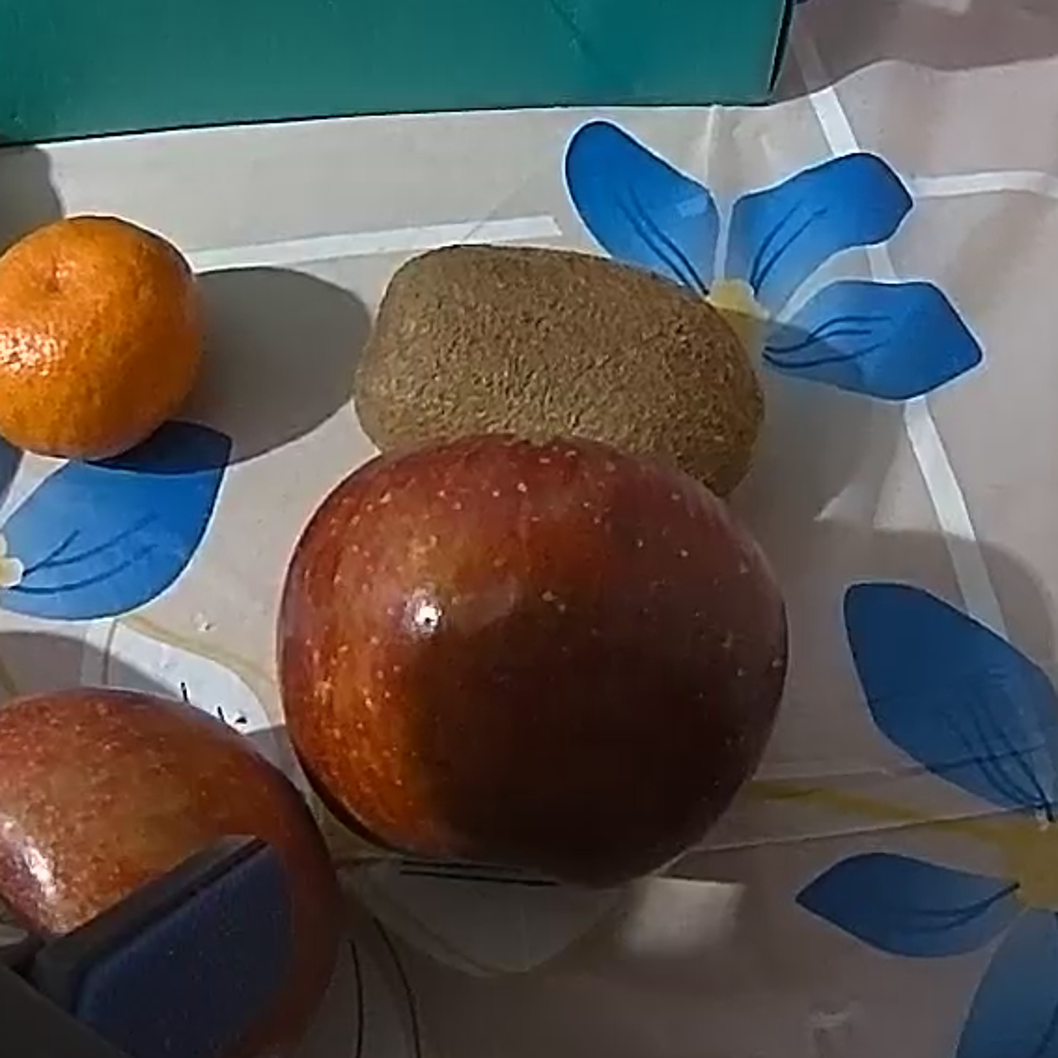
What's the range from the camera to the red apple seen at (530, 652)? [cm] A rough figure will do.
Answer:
16 cm
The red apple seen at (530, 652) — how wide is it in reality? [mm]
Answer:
67 mm
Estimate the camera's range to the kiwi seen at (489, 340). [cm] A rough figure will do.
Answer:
22 cm
